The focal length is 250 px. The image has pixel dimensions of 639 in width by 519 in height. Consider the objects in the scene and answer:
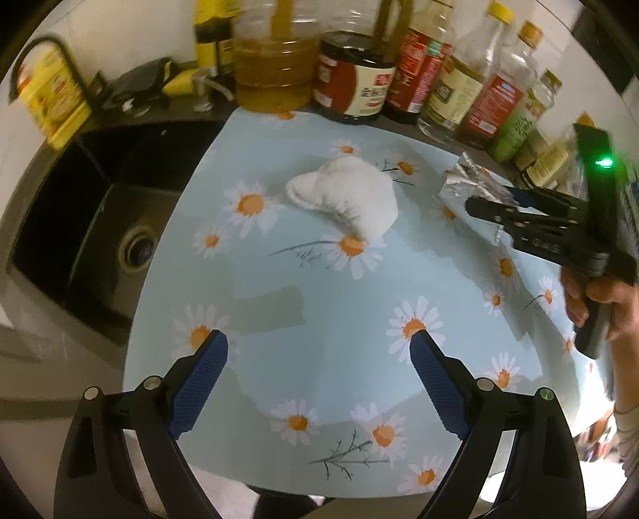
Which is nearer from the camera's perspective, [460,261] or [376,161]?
[460,261]

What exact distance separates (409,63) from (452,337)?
12.79 inches

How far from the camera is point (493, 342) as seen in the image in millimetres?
210

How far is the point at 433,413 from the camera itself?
0.593ft

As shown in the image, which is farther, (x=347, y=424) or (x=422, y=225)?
(x=422, y=225)

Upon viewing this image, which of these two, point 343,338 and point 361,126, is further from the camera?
point 361,126

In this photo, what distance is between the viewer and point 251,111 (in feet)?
0.934

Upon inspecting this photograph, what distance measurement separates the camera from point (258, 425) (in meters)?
0.166

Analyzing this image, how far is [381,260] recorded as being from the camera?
0.746ft

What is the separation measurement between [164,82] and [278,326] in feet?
1.482

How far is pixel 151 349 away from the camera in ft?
0.568

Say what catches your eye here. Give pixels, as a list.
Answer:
- black sink (80, 223)

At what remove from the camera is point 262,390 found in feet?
0.581

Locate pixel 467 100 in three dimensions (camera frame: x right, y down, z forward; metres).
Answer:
(0.187, -0.213, 0.219)

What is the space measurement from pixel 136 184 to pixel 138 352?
0.450 metres

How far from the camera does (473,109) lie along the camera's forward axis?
0.833 feet

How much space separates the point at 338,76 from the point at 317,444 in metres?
0.375

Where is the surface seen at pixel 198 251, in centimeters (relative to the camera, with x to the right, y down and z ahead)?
(-11.4, -1.4, 21.0)
